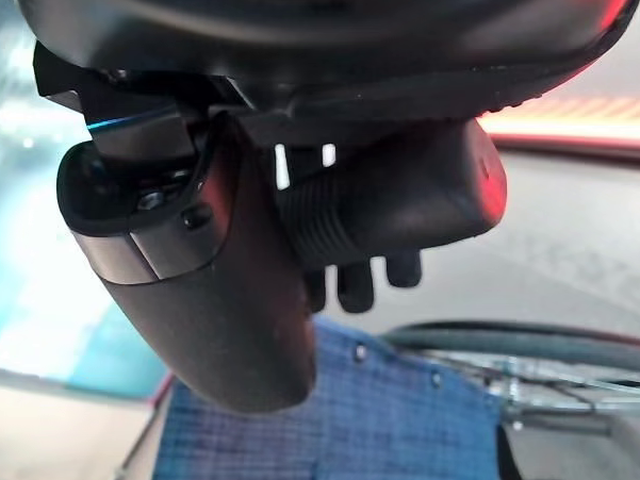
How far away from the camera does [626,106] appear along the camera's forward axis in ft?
2.576

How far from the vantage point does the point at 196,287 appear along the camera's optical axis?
0.066 meters

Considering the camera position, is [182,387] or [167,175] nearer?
[167,175]

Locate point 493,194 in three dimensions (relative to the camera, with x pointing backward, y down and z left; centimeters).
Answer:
(-7.6, -1.1, -4.0)

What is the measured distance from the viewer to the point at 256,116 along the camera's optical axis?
69mm

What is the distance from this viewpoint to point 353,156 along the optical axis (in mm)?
82

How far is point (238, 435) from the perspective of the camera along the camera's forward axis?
178mm

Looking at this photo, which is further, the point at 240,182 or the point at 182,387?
the point at 182,387

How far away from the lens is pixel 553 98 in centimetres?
93.3

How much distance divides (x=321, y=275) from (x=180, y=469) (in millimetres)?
124

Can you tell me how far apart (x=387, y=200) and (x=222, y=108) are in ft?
0.137

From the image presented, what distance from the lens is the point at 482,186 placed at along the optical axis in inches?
2.87

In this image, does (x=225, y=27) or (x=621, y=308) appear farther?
(x=621, y=308)

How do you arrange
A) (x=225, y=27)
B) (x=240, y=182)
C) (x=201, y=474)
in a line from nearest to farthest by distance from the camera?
(x=225, y=27) < (x=240, y=182) < (x=201, y=474)

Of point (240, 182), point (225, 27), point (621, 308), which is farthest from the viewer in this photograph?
point (621, 308)

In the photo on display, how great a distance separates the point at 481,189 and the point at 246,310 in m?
0.059

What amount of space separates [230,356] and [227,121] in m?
0.055

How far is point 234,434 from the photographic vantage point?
0.177m

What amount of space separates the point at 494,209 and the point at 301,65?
54 mm

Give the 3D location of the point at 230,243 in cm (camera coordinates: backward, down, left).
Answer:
(-6.5, 0.1, 1.8)

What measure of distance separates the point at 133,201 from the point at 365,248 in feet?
0.174

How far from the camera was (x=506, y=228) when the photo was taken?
0.927m

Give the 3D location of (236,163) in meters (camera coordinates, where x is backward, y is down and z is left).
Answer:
(-0.067, -0.016, 0.017)
